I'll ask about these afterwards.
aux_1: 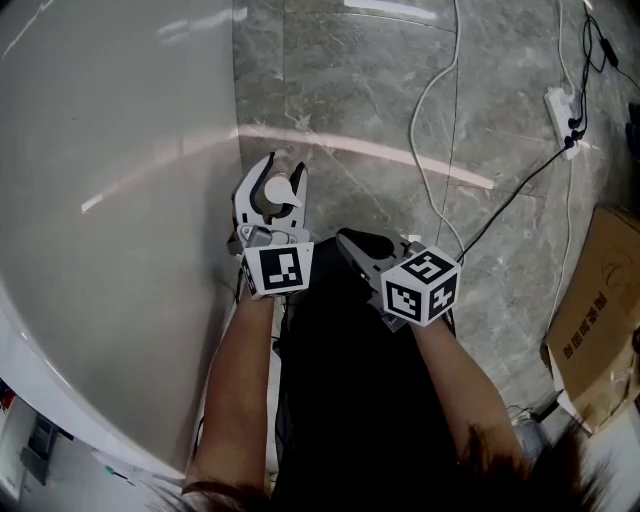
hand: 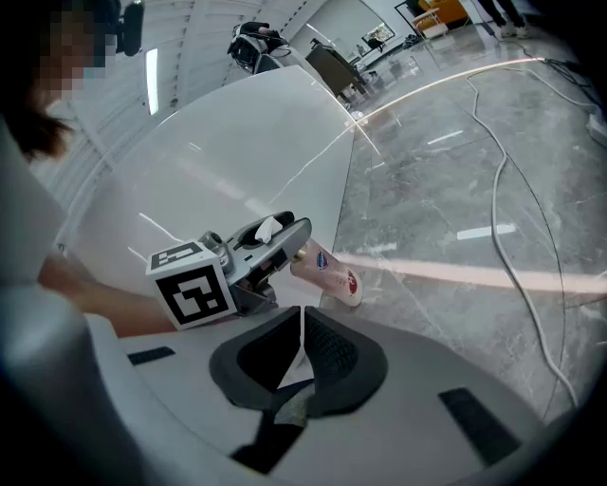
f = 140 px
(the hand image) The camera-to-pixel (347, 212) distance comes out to 0.474m.
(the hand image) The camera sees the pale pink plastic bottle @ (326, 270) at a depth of 0.244m.
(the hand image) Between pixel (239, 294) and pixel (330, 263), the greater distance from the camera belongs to pixel (330, 263).
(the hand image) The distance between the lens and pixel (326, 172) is 0.495m.
